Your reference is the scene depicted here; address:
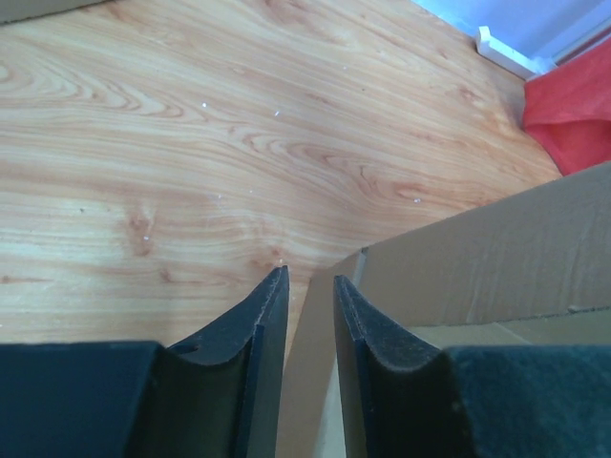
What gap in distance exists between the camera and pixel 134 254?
22.1 centimetres

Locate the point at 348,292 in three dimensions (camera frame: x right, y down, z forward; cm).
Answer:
(1.2, 1.9, 11.8)

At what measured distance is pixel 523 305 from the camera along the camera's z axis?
11.9 centimetres

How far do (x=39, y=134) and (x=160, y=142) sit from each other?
0.226 ft

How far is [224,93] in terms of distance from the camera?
0.991 feet

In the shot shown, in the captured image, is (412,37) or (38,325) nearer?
(38,325)

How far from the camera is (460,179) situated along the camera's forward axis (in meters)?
0.44

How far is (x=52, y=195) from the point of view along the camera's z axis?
8.23 inches

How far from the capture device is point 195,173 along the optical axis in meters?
0.26

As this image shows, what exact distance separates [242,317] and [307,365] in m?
0.14

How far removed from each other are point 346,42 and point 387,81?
6.5cm

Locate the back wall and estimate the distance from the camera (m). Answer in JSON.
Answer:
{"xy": [496, 258], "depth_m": 0.139}

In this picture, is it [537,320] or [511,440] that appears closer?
[511,440]

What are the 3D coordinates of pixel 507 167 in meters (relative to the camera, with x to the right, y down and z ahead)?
(0.273, -0.091, 0.516)

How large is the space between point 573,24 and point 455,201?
49.7 cm

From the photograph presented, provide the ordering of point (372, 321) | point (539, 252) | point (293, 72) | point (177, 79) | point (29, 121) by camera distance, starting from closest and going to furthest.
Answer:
point (372, 321), point (539, 252), point (29, 121), point (177, 79), point (293, 72)

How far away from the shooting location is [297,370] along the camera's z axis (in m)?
0.23

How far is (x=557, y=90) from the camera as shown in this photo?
0.52 m
